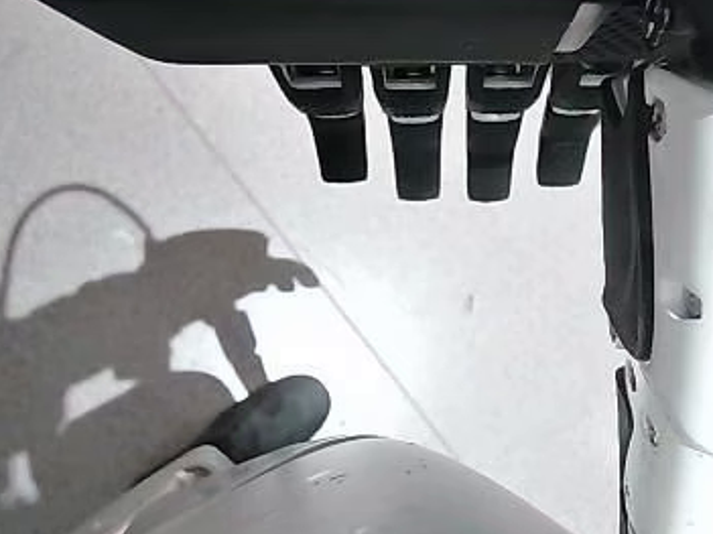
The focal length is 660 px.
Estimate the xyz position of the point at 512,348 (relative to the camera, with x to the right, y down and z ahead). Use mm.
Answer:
(151, 79, 625)

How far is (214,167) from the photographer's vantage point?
582mm

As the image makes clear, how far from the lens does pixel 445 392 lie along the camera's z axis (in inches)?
24.15

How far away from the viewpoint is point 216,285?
58.1 centimetres

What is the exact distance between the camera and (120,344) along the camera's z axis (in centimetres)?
56.7

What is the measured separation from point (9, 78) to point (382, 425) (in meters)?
0.413

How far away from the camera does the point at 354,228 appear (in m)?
0.603

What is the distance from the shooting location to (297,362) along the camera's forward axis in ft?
1.941

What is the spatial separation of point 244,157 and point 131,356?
18.7 centimetres

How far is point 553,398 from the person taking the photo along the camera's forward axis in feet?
2.073

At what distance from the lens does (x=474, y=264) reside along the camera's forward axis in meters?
0.622

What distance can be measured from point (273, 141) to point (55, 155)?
16.6 cm

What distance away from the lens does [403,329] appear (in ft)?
1.996

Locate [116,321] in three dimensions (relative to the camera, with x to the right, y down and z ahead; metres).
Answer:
(-0.188, 0.043, 0.567)

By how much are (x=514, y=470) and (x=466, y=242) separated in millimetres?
223

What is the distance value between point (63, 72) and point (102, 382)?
248 millimetres

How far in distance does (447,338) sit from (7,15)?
445 millimetres

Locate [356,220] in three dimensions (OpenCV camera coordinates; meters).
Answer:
(0.001, -0.043, 0.603)
